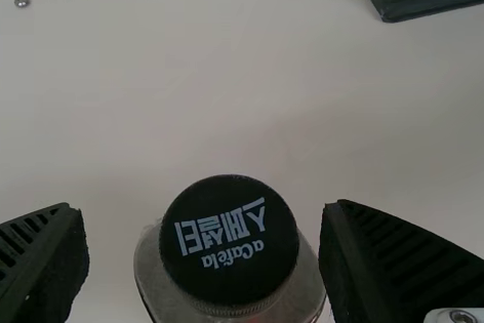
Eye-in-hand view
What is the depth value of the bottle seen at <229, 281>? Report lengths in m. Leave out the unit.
0.104
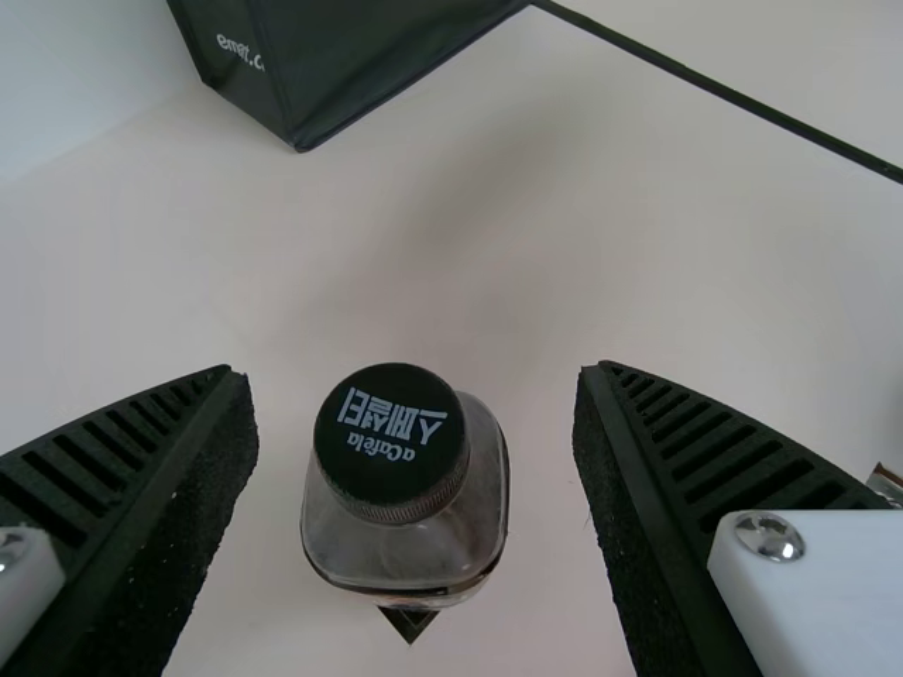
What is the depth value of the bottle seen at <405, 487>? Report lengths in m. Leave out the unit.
0.132
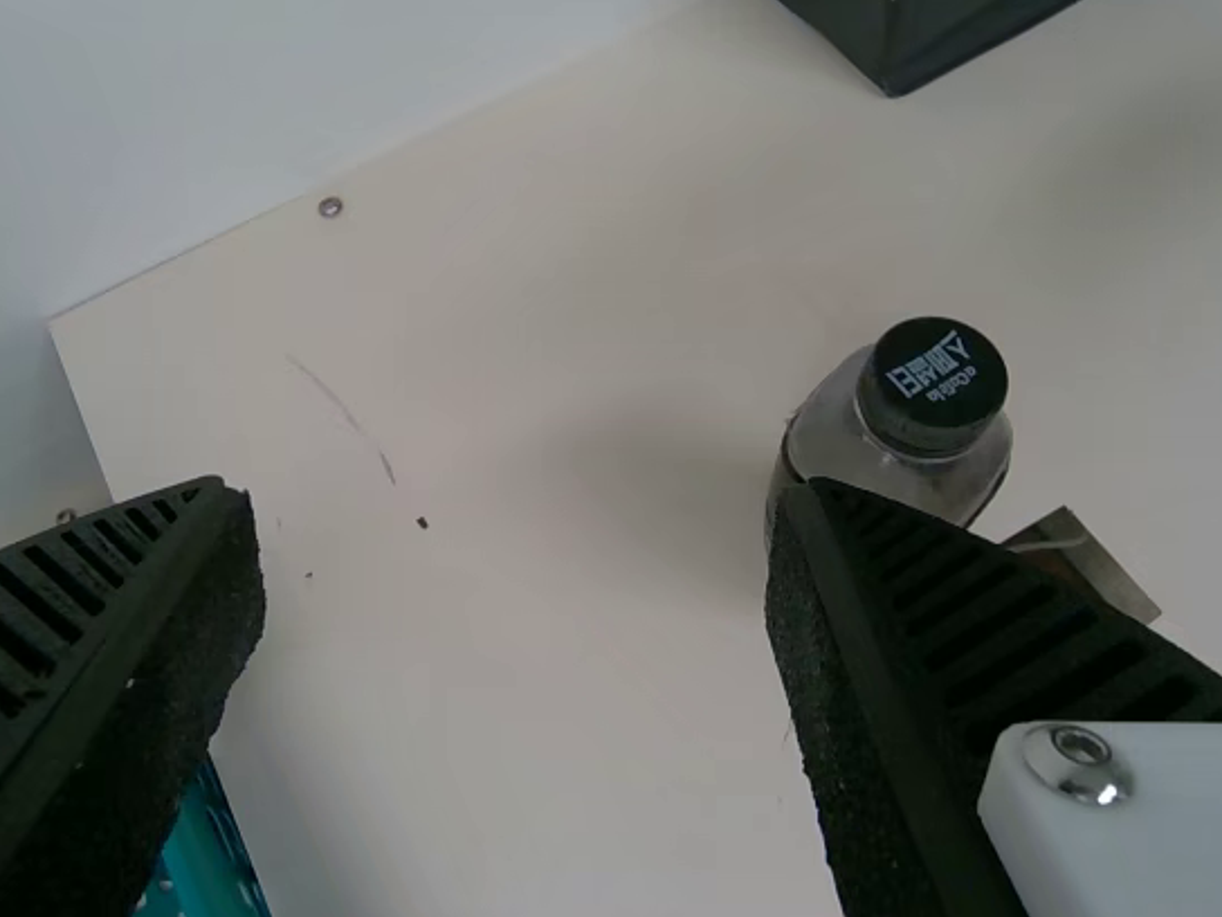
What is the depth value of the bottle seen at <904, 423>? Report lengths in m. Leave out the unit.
0.247
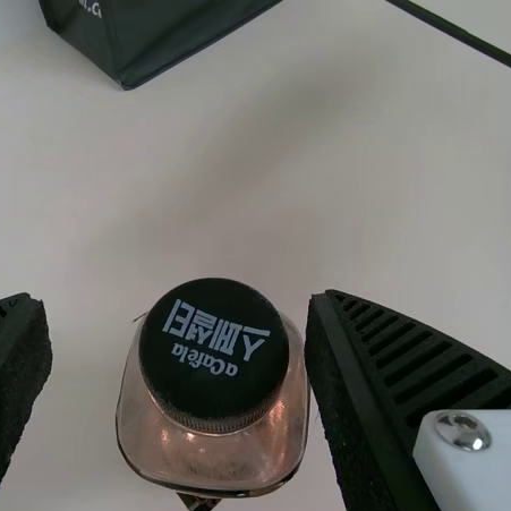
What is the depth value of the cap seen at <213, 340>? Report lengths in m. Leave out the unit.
0.114
